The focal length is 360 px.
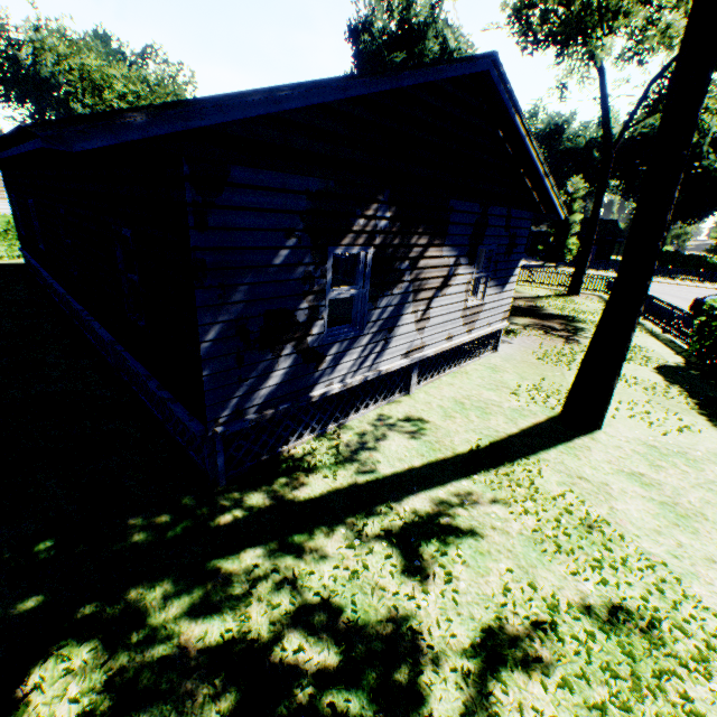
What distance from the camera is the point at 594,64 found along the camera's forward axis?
20.6m

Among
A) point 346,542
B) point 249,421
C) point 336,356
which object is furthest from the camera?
point 336,356

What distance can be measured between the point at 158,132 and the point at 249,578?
15.4ft

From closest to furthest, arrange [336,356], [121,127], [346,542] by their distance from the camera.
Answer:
[121,127] < [346,542] < [336,356]

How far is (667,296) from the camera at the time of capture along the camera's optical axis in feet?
88.6

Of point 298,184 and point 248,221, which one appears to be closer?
point 248,221

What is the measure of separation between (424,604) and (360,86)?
6205 millimetres

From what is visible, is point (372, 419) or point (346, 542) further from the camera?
point (372, 419)

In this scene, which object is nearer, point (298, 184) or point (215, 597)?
point (215, 597)

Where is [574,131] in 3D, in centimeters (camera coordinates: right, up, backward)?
(3818, 4016, -6347)

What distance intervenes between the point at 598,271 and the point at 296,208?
143 ft

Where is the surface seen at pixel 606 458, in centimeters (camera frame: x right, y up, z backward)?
(490, -198, -708)

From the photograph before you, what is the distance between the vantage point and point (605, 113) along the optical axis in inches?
822

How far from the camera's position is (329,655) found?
3582 mm

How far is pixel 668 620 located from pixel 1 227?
28.6m

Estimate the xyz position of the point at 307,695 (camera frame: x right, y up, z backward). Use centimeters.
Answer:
(-47, -308, -328)

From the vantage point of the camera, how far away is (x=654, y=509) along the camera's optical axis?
588 cm

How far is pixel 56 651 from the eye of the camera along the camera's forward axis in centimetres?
343

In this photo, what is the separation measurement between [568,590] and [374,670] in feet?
8.58

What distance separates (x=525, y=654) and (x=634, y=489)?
13.5 feet

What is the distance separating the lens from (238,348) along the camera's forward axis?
4.99 m

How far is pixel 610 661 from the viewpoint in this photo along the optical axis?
12.1ft

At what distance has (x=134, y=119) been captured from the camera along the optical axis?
9.57ft
